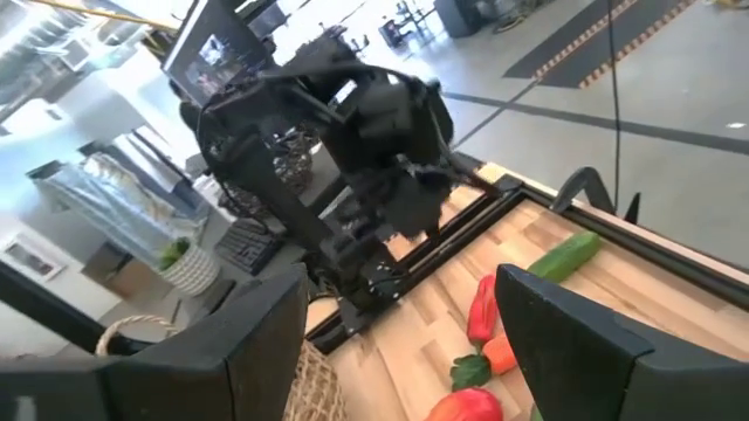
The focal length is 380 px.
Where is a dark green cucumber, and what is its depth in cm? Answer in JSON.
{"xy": [568, 256], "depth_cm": 53.8}
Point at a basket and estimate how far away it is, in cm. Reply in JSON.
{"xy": [191, 274], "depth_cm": 116.1}
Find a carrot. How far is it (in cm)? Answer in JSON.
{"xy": [497, 350], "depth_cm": 49.0}
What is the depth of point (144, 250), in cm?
443.0
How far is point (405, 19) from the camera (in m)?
5.121
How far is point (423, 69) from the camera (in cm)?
483.4
